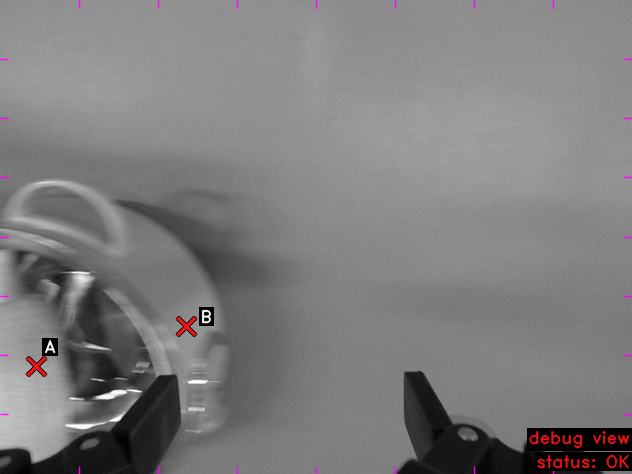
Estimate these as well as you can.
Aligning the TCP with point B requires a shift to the left.
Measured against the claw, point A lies left.
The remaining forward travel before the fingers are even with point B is 11.6 cm.
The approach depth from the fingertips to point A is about 8.5 cm.
